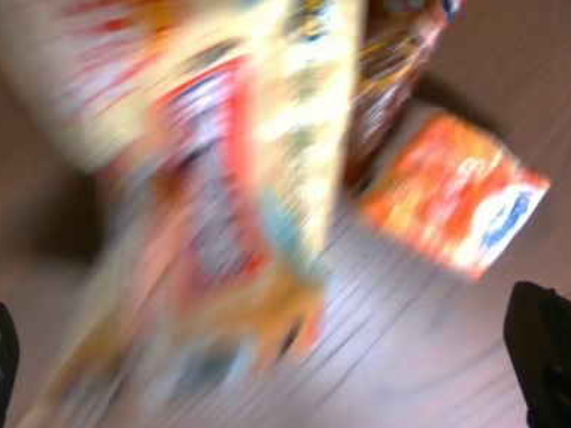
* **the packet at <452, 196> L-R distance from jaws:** 8.0cm to the right.
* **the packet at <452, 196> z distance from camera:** 19.0cm.
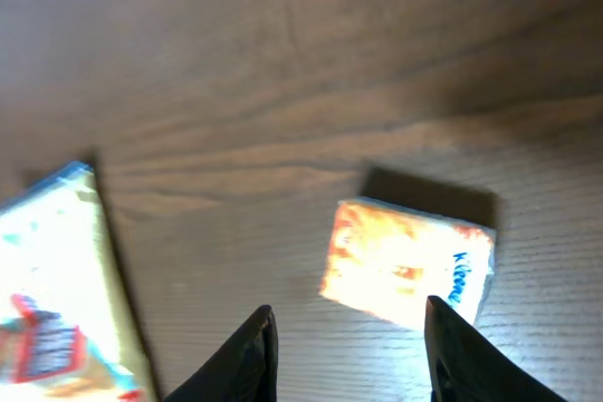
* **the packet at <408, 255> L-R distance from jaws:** 3.1cm to the right.
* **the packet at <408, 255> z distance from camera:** 16.4cm.
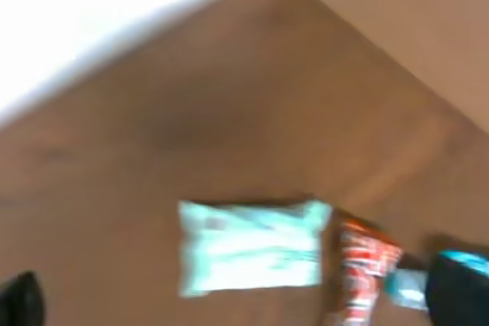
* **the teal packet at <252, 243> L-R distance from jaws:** 2.6cm to the right.
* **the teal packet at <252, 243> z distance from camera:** 36.1cm.
